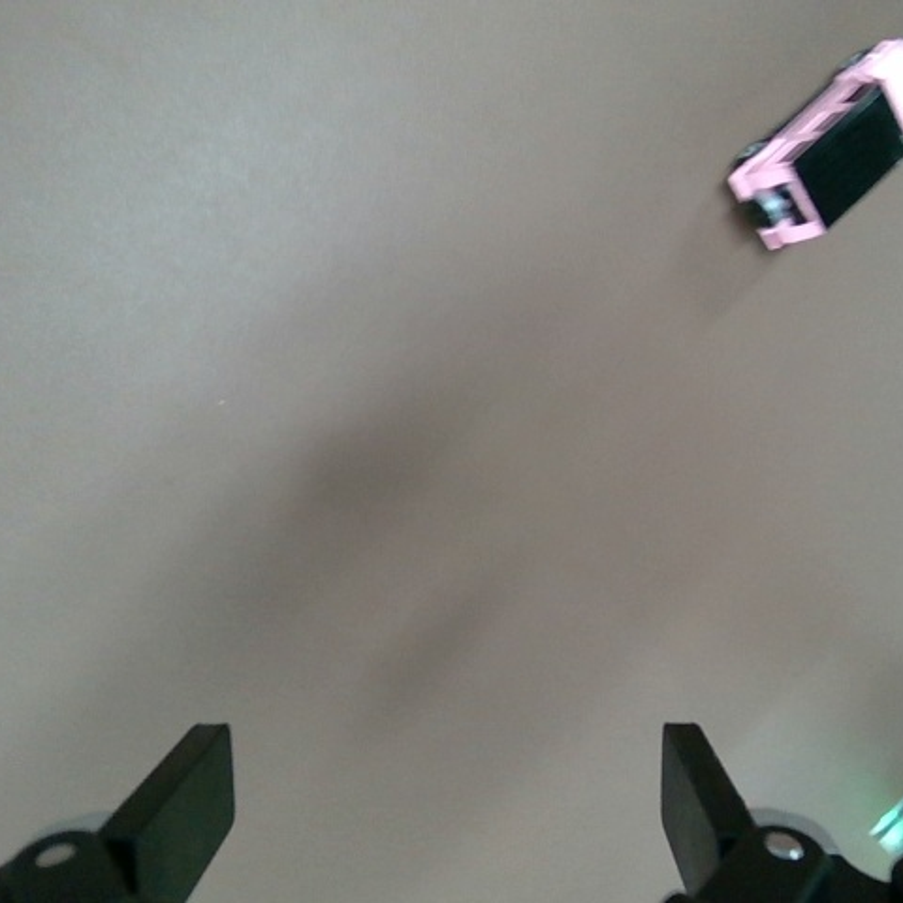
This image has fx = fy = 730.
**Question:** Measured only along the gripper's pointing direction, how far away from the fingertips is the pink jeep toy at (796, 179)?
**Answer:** Approx. 207mm

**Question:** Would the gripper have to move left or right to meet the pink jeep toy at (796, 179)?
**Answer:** Right

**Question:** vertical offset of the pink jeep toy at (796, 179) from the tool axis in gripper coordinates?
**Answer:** 182mm up

